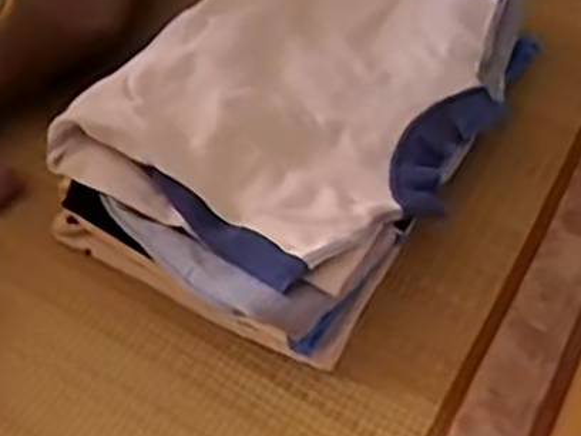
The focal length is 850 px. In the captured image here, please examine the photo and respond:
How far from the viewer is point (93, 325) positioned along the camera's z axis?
1.716ft

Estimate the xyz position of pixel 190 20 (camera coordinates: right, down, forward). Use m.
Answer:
(-0.073, -0.143, 0.608)

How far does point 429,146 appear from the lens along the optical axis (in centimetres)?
56.2

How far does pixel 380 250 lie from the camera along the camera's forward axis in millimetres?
524

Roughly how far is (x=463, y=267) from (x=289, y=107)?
0.158 metres

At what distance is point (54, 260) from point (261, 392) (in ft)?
0.548

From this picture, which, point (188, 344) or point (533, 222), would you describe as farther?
point (533, 222)

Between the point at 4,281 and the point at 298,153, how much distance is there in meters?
0.206

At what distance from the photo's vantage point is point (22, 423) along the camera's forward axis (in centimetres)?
48.2

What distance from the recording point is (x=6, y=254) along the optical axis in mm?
561

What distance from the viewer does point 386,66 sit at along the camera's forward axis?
598 mm

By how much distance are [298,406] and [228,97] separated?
205 millimetres

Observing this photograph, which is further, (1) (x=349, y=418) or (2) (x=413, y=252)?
(2) (x=413, y=252)

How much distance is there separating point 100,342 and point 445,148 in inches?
10.09

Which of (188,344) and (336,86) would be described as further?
(336,86)

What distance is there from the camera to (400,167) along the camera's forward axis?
552 mm

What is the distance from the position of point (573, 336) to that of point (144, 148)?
293 millimetres

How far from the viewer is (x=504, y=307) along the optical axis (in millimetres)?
549

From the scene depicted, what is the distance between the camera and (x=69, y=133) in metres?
0.526

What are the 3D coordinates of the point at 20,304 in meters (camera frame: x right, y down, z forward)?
(-0.170, 0.054, 0.532)

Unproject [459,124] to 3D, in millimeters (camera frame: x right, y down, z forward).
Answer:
(117, -65, 590)
